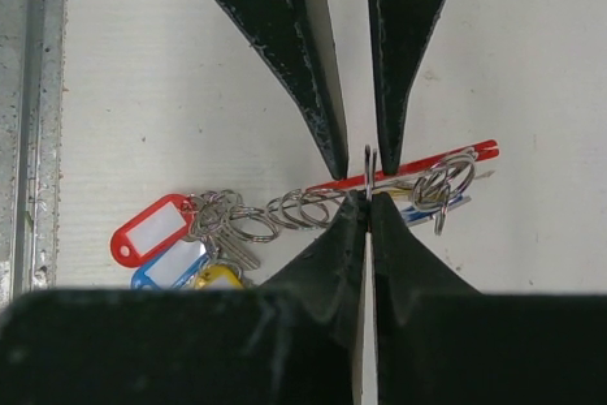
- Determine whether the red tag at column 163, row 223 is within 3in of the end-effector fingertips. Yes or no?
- no
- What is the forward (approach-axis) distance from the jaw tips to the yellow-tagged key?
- 1.3in
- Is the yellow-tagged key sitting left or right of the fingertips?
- left
